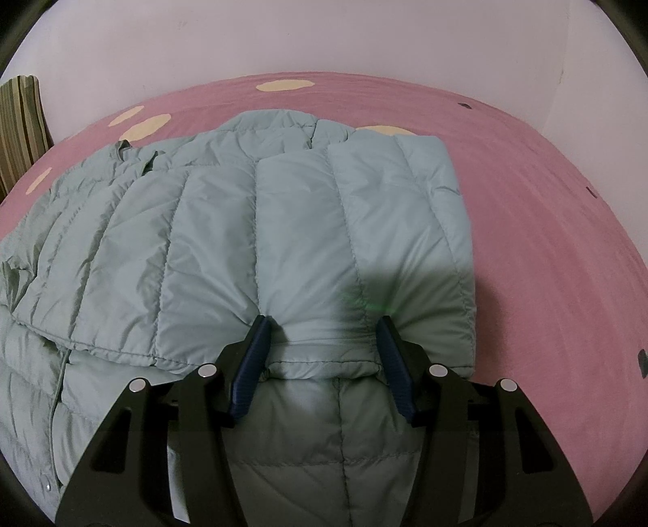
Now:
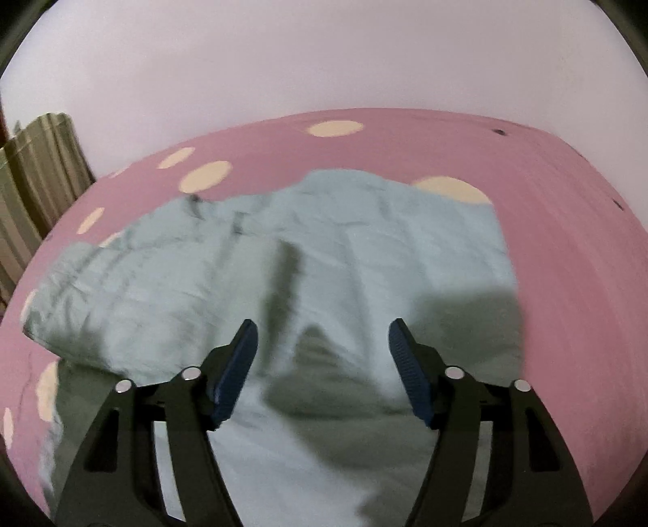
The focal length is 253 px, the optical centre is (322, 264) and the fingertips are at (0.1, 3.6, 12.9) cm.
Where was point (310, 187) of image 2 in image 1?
[234, 125]
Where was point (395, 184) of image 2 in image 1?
[329, 122]
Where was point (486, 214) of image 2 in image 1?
[434, 147]
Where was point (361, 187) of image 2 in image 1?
[287, 123]
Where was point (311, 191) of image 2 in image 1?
[235, 129]
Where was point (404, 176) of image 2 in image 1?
[347, 123]
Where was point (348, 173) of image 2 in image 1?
[277, 111]
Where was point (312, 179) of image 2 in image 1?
[238, 118]
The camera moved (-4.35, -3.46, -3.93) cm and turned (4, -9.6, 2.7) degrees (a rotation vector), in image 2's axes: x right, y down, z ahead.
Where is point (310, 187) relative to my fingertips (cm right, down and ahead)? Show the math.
Match in image 1: (234, 125)
Lens distortion: too large to triangulate
Depth ≈ 27.8 cm
Right of the camera ≈ -1.4 cm
Down from the camera ≈ -8.7 cm
From the fingertips = (right, down, depth) - fingertips = (-1.4, -8.7, 27.8) - (0.1, 3.6, 12.9) = (-1.5, -12.3, 14.9) cm
If I closed now, would that point be between the fingertips? no
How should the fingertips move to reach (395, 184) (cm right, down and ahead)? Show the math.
Match in image 1: (329, 122)
Lens distortion: too large to triangulate
Depth ≈ 26.5 cm
Right of the camera ≈ 8.3 cm
Down from the camera ≈ -9.0 cm
From the fingertips = (right, down, depth) - fingertips = (8.3, -9.0, 26.5) - (0.1, 3.6, 12.9) = (8.2, -12.6, 13.6) cm
If I closed now, would that point be between the fingertips? no
